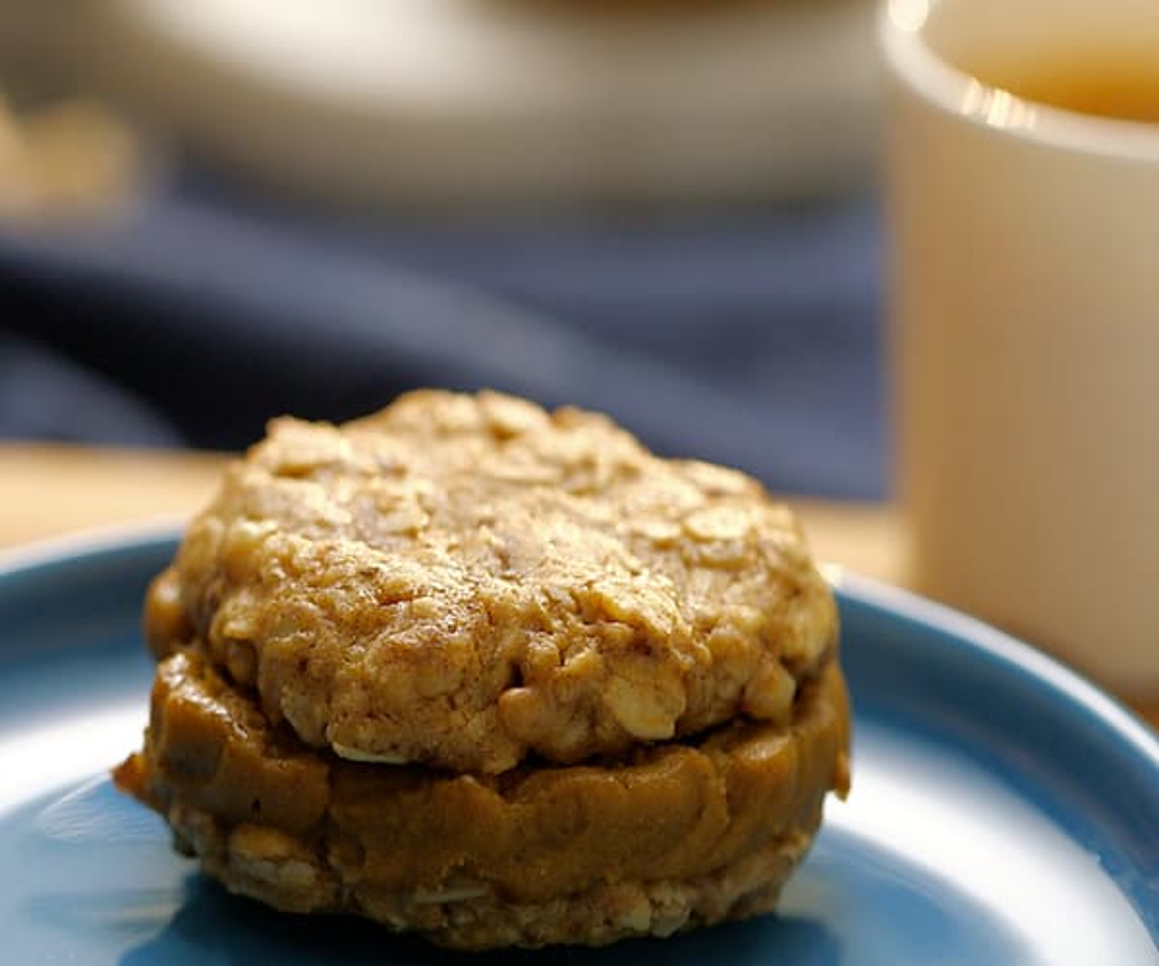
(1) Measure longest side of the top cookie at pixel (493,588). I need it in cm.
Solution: Approx. 6.5 cm
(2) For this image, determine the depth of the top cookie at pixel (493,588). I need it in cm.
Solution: Approx. 32.7 cm
